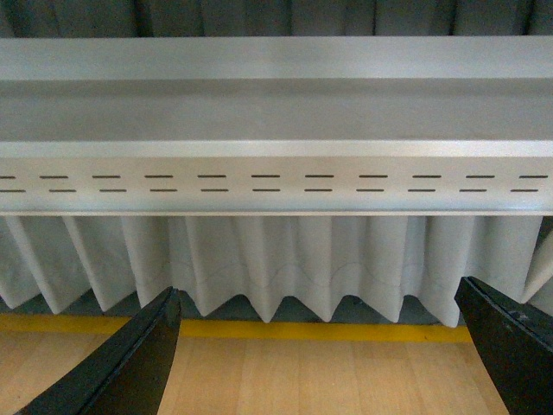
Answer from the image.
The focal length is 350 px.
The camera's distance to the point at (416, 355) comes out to 0.747 m.
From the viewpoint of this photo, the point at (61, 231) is 0.849 m away.
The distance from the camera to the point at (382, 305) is 0.752 m.
